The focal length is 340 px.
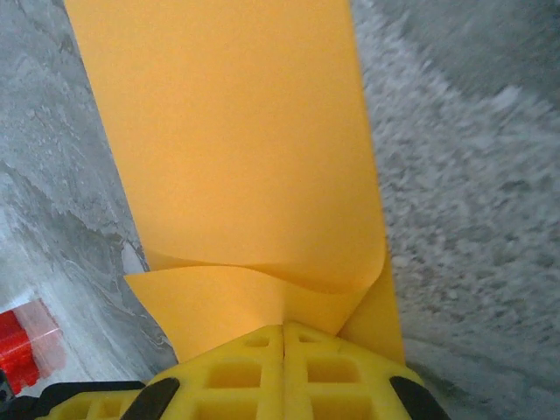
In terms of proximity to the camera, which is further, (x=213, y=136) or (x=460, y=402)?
(x=213, y=136)

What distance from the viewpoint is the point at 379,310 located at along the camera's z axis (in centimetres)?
7.3

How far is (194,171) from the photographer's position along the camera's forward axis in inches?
3.99

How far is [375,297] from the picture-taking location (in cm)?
7.3

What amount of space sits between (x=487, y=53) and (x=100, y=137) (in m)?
0.134

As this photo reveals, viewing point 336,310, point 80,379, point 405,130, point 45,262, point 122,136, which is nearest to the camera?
point 405,130

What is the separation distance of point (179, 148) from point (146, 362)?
12.3cm

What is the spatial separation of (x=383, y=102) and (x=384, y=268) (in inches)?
1.27

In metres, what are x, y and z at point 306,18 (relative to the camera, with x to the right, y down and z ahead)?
(0.005, -0.037, 0.065)

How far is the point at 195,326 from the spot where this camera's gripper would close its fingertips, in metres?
0.046

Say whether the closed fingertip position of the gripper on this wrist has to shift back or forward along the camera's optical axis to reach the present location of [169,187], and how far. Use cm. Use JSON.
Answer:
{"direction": "forward", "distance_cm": 1.9}

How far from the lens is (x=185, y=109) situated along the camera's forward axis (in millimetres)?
96

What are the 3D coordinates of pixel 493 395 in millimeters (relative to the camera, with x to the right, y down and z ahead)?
(39, 34, 62)

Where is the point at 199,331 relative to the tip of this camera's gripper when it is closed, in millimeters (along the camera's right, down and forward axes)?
(-31, 9, 31)

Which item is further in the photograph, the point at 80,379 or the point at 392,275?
the point at 80,379

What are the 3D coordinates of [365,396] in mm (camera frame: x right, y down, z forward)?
(14, 32, 58)

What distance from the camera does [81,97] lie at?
0.447 ft

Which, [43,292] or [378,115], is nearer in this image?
[378,115]

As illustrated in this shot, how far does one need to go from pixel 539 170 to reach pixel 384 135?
0.024m

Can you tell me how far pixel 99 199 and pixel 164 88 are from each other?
77 mm

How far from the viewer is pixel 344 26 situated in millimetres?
61

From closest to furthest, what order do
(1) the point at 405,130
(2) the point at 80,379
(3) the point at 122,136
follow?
(1) the point at 405,130 < (3) the point at 122,136 < (2) the point at 80,379

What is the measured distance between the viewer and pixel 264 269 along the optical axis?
3.68 inches

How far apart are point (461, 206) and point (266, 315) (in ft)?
0.201

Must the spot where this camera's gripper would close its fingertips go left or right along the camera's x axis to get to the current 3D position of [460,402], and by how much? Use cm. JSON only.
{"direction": "right", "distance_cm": 3.4}

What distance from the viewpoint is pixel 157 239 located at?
127 millimetres

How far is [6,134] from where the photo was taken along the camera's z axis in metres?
0.220
